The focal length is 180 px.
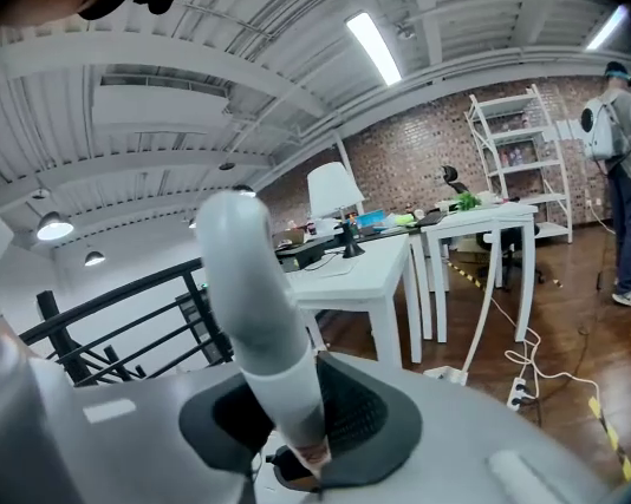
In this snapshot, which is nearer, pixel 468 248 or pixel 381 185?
pixel 468 248

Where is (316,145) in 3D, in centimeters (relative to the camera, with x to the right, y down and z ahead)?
(3.1, -217.4, 339.2)

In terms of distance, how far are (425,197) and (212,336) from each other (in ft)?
11.131

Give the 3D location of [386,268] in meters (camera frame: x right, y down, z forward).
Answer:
(0.185, 0.041, 0.446)

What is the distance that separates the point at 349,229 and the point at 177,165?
3.234 m

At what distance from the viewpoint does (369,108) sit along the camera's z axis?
8.806 feet

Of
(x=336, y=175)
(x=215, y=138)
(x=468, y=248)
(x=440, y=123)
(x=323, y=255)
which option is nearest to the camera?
(x=336, y=175)

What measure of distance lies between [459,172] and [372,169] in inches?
56.34

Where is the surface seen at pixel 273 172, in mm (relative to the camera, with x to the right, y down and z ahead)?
(-1011, -1960, 4161)

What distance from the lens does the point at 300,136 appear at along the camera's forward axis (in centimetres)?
297.0

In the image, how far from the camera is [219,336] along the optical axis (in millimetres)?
1140

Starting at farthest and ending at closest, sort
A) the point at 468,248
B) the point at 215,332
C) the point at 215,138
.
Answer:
the point at 215,138 > the point at 468,248 > the point at 215,332

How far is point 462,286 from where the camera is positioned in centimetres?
149.9

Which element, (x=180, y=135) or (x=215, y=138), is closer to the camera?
(x=180, y=135)

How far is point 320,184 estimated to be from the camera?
2.124 ft

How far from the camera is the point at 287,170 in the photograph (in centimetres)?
402.2

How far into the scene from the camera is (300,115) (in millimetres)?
2848

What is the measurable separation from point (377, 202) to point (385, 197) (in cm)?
17.2

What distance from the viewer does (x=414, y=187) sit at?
274.2 cm

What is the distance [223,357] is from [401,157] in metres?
3.582

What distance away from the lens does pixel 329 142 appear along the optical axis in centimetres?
324.6

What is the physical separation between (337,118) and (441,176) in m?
1.934

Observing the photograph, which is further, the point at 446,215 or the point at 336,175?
the point at 446,215
